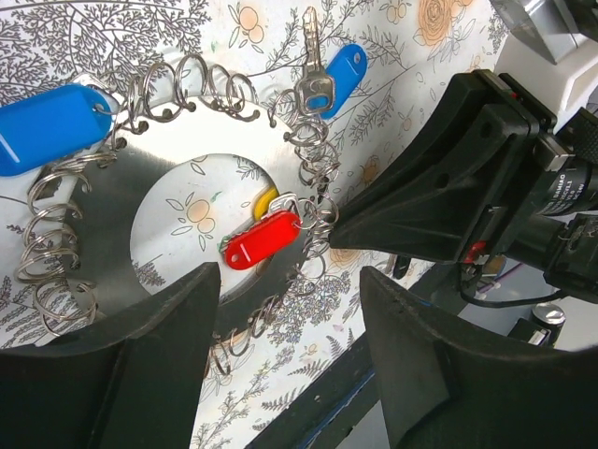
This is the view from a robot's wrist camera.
In camera-relative terms, what left/right, up/down and forward/back movement carries the silver key @ (314, 88) to the position of the red-tagged key @ (275, 233)? I need it in cm. Count right and down and forward as positive. Return JSON.
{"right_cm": -2.2, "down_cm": 8.1, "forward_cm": 0.5}
Taking the red-tagged key @ (275, 233) as the fixed target, in which direction, right or left, must the blue tag @ (47, 126) travel within the frame? Return JSON.
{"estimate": "right"}
The yellow tag @ (263, 203) is the destination. Which way should the blue tag @ (47, 126) be pushed: left or right? Return JSON.
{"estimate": "right"}
Which vertical direction in the frame gets the yellow tag @ (263, 203) over to the blue tag @ (47, 126)? Return JSON.
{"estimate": "up"}
quick depth q: does the blue tag @ (47, 126) need to go farther from the cam or closer to the cam to get to the yellow tag @ (263, 203)? Return JSON.
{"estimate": "farther"}
